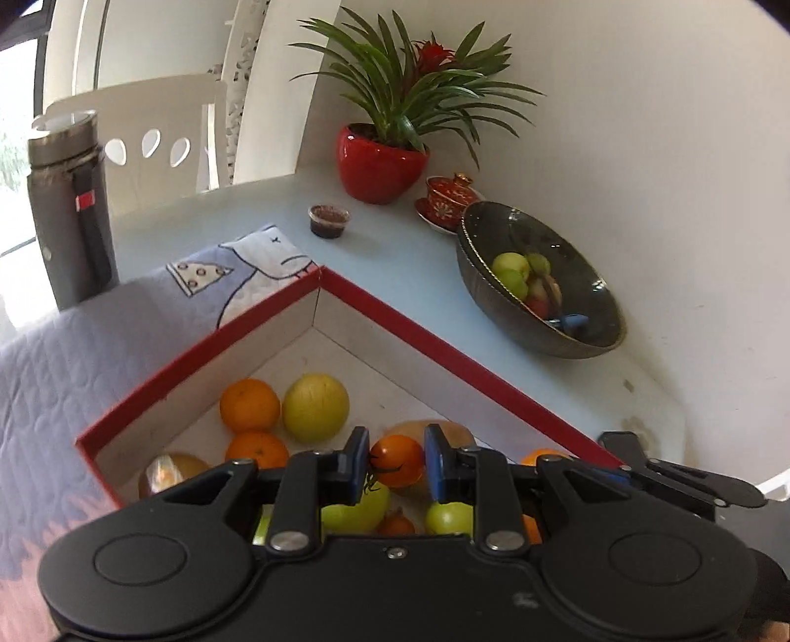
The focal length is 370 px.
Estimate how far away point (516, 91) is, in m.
0.476
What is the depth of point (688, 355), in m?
0.462
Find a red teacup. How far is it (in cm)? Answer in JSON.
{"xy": [447, 200], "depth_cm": 52.9}
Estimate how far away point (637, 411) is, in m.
0.442
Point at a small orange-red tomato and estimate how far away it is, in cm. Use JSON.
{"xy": [398, 460], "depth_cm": 12.7}
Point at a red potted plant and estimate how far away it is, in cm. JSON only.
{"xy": [383, 163], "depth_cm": 51.4}
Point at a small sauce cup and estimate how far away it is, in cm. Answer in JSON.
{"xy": [329, 221], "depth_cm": 45.6}
